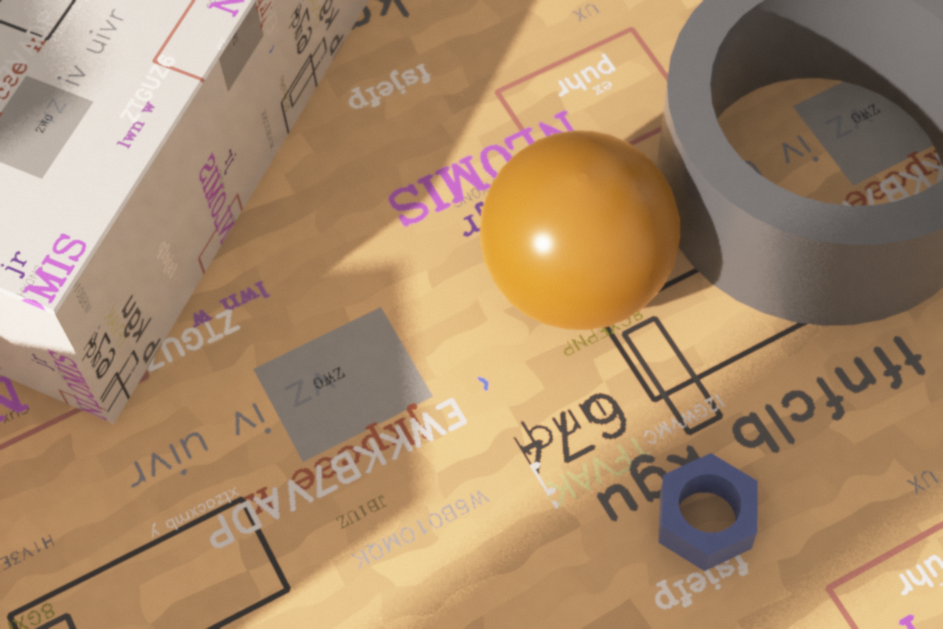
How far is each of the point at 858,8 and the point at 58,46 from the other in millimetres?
232

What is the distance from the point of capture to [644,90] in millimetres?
541

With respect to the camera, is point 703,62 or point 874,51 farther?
point 874,51

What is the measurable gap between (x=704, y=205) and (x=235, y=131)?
0.450 feet

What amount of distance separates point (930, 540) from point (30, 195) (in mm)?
260

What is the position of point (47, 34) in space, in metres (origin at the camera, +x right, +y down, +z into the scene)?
(-0.117, -0.077, 0.472)

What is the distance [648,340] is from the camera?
0.501 metres

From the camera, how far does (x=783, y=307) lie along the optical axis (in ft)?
1.628

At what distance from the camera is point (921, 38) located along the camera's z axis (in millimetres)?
504

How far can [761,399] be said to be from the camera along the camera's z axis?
19.32 inches

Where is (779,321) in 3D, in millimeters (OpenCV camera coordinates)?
(91, 2, 502)

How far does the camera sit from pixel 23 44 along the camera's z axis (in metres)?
0.470

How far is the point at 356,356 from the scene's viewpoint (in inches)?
19.73

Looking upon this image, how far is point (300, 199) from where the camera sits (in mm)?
527

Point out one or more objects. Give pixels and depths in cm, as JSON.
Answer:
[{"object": "nut", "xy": [721, 485], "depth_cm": 47.1}]

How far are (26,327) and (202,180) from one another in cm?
6.9

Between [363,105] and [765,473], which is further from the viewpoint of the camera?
[363,105]

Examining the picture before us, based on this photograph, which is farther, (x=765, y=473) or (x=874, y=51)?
(x=874, y=51)
